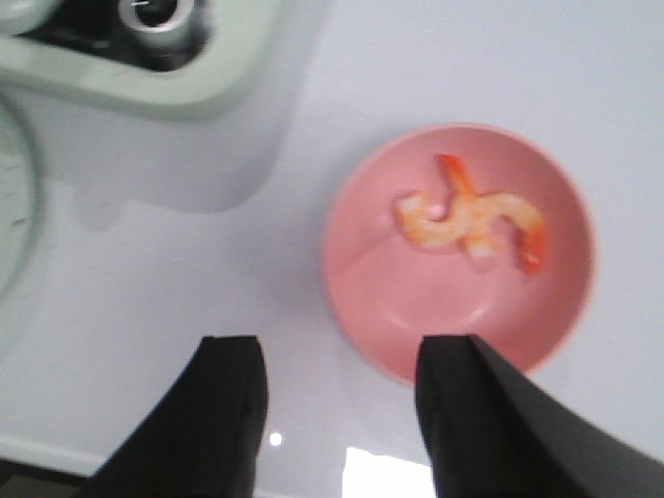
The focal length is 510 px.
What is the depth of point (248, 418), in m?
0.094
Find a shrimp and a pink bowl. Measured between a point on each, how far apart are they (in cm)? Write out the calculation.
Shrimp: pixel (472, 219), depth ≈ 29.5 cm
Pink bowl: pixel (358, 310), depth ≈ 27.3 cm
Gap in the image plane ≈ 8.3 cm
Depth gap = 29.5 - 27.3 = 2.2 cm
Total distance = √(gap in the image plane² + depth gap²) = √(8.3² + 2.2²) = 8.6 cm
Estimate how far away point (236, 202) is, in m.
0.316
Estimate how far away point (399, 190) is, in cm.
29.0
